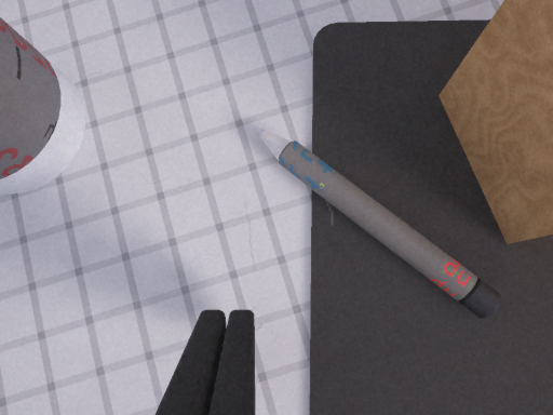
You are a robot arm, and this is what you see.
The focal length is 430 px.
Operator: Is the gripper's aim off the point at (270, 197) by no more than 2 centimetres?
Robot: Nope
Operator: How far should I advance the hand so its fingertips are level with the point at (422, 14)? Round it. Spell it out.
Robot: Five centimetres
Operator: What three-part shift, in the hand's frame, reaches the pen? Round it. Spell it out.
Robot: Four centimetres to the right, three centimetres up, one centimetre forward
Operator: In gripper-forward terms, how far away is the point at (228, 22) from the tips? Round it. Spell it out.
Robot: Six centimetres
